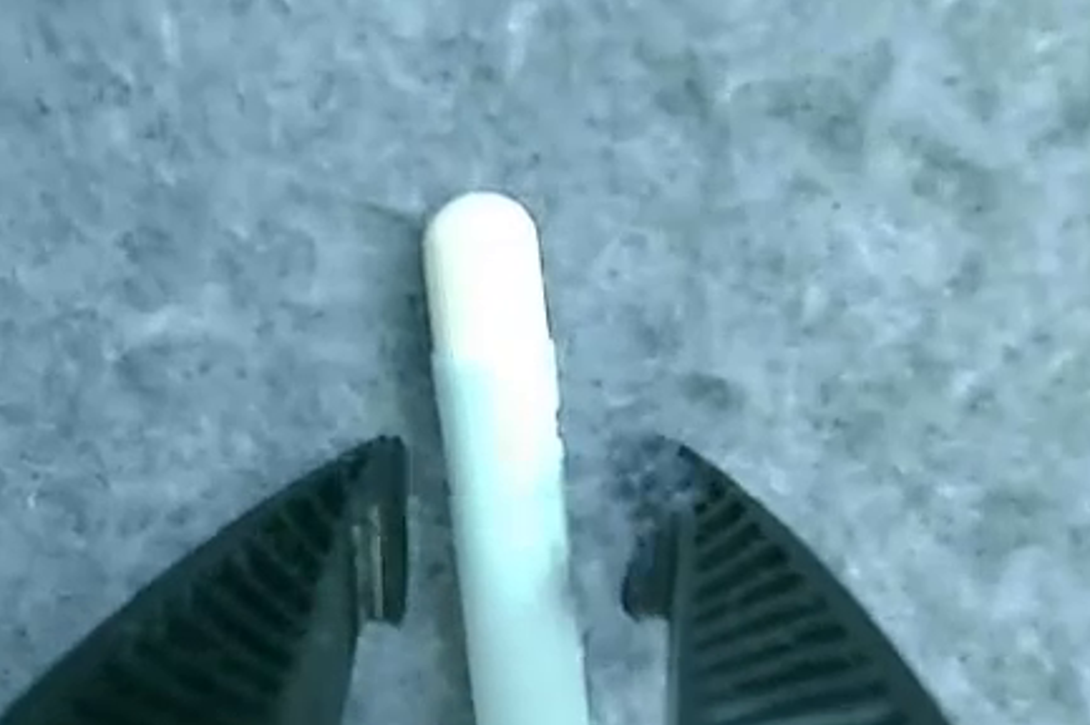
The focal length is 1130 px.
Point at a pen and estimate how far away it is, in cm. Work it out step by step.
Position in the image: (497, 378)
Opposite edges: (454, 531), (564, 522)
Size in pixels = √((564 − 454)² + (531 − 522)²) = 110 px
Physical size ≈ 1.1 cm
Distance from the camera = focal length × physical size / size in pixels = 1130 × 1.1 / 110 = 11.3 cm
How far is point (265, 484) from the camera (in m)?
0.121
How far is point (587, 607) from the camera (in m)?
0.124
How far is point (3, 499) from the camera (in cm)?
12.2
